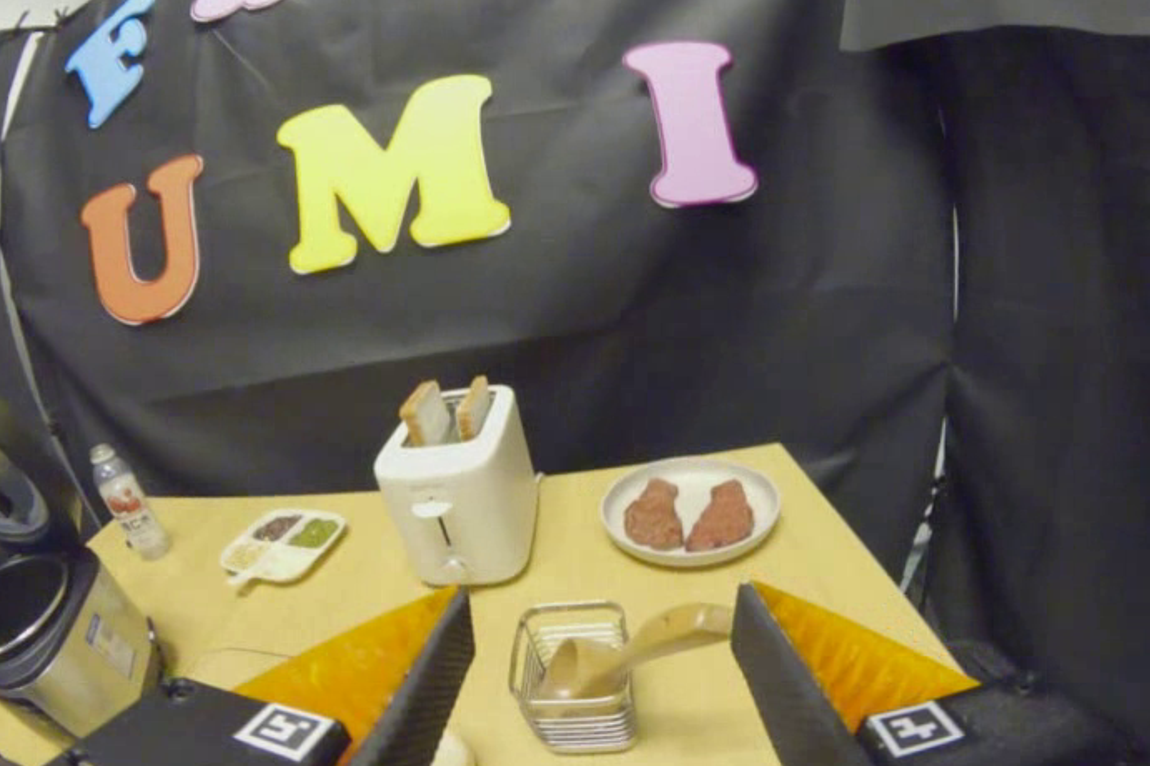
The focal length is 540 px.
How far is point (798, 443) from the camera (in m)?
0.882
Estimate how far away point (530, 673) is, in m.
0.295
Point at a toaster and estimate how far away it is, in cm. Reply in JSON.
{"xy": [456, 487], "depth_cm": 45.8}
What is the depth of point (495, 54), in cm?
68.8
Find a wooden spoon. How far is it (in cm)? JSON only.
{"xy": [589, 665], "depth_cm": 27.8}
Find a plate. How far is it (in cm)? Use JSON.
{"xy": [694, 473], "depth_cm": 63.7}
